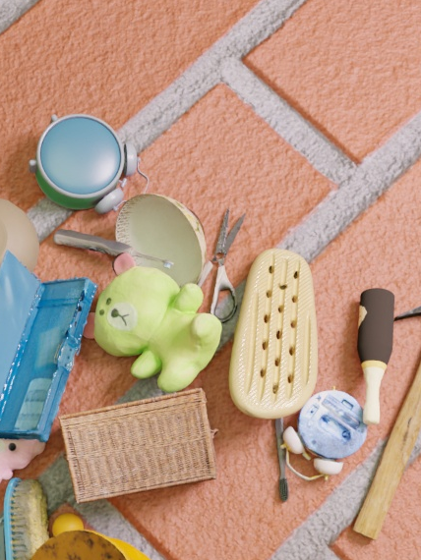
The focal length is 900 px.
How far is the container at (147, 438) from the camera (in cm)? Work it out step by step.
Edge pixels: (66, 460), (213, 431)
Real size across the view ≈ 19.0 cm
Size in the image = sqrt((213 - 66)^2 + (460 - 431)^2) = 150 px
Distance = focal length * real size / size in the image = 900 * 19.0 / 150 = 114.0 cm
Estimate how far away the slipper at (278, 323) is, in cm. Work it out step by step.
Edge pixels: (273, 248), (273, 419)
Real size across the view ≈ 22.7 cm
Size in the image = 419 - 248 = 171 px
Distance = focal length * real size / size in the image = 900 * 22.7 / 171 = 119.5 cm
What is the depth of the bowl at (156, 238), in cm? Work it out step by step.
Edge pixels: (177, 200), (177, 283)
Real size across the view ≈ 11.2 cm
Size in the image = 283 - 200 = 83 px
Distance = focal length * real size / size in the image = 900 * 11.2 / 83 = 121.4 cm
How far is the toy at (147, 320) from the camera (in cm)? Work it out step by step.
Edge pixels: (99, 296), (214, 355)
Real size across the view ≈ 16.9 cm
Size in the image = sqrt((214 - 99)^2 + (355 - 296)^2) = 129 px
Distance = focal length * real size / size in the image = 900 * 16.9 / 129 = 117.9 cm
